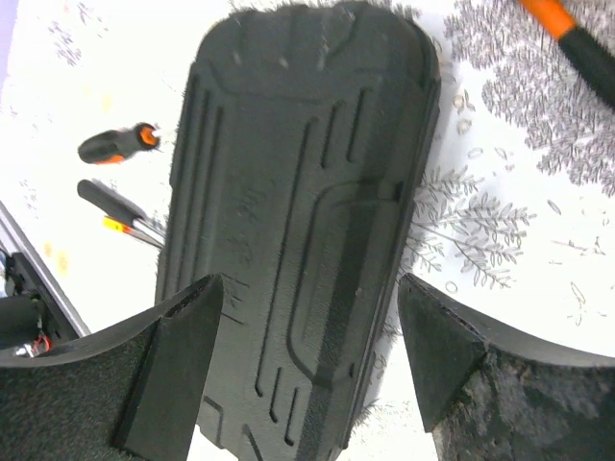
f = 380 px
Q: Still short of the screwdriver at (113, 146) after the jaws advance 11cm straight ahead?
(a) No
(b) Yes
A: (b)
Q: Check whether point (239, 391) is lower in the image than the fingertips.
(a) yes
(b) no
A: (a)
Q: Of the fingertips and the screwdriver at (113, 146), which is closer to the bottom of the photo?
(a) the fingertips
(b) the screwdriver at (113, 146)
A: (a)
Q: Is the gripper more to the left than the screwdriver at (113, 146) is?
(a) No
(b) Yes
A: (a)
